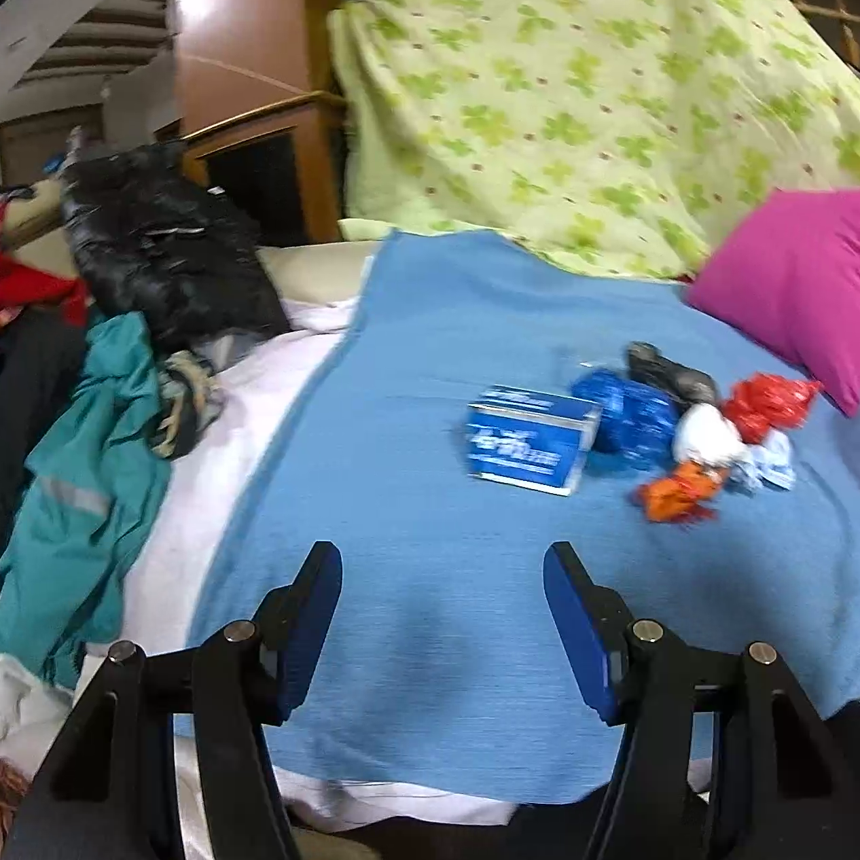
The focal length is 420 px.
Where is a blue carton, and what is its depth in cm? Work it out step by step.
Location: (528, 447)
Opposite edges: (465, 425), (589, 451)
Size in the image = √((589 - 465)² + (451 - 425)²) = 127 px
True size ≈ 9.6 cm
Distance = focal length · true size / size in the image = 420 · 9.6 / 127 = 31.7 cm
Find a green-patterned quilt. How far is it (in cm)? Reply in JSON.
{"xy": [611, 112], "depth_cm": 74.6}
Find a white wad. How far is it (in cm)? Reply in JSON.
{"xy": [709, 434], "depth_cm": 27.7}
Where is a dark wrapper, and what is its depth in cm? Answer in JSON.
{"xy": [666, 378], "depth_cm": 34.5}
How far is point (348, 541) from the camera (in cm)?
29.1
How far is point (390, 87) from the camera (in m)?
0.719
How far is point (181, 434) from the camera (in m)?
0.381
